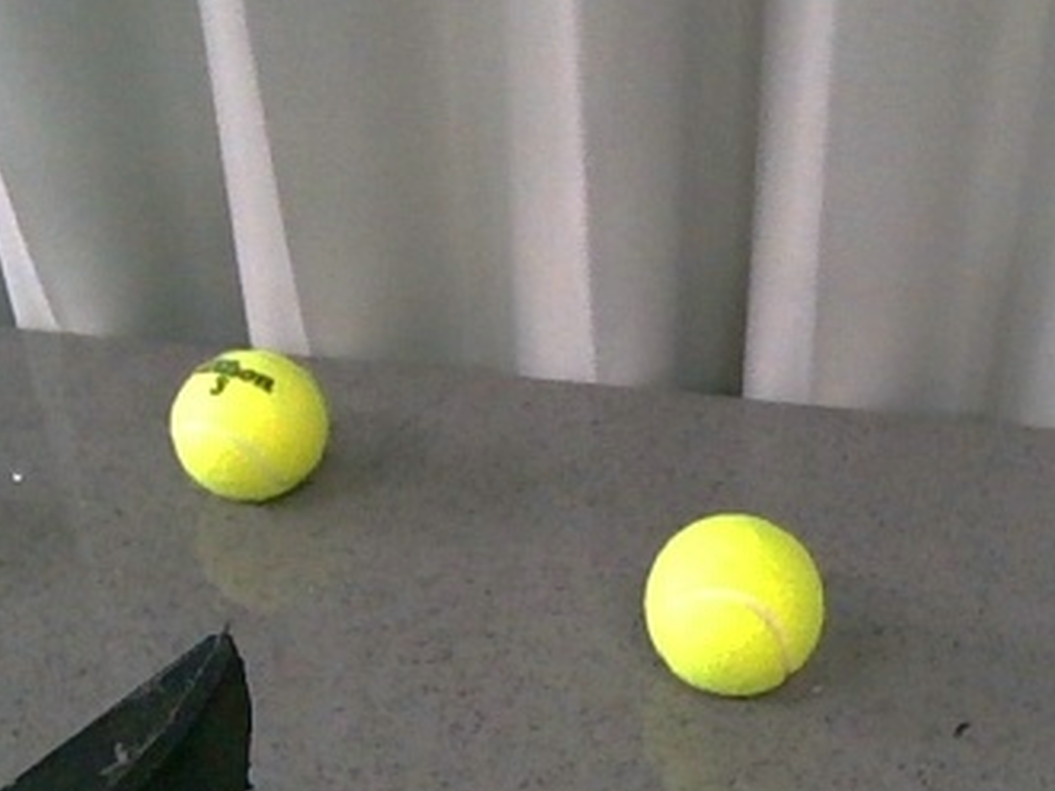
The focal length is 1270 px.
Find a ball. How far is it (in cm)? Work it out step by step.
Pixel: (734, 588)
Opposite edges: (645, 604), (823, 604)
Apparent size = 823 - 645 = 178 px
Real size ≈ 6.6 cm
Depth = focal length × real size / apparent size = 1270 × 6.6 / 178 = 47.1 cm
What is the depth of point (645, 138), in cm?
61.9
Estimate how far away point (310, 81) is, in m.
0.624
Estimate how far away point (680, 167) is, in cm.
63.5
